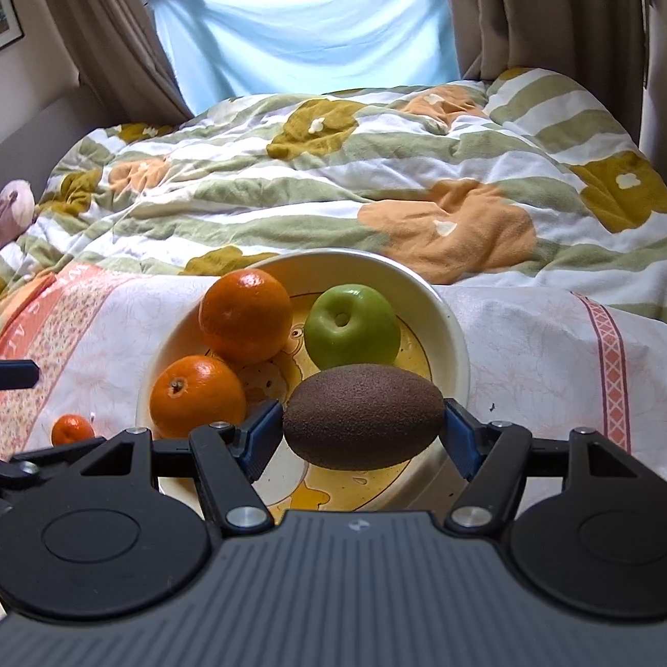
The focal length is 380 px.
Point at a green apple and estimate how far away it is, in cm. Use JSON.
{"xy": [355, 329], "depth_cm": 19.7}
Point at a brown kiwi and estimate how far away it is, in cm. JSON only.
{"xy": [364, 417], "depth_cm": 11.9}
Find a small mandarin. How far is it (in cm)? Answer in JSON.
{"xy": [73, 430], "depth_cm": 21.7}
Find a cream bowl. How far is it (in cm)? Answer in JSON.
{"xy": [450, 329], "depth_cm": 20.5}
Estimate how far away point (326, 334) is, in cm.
20.0
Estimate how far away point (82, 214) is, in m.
0.91
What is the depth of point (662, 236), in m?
0.43
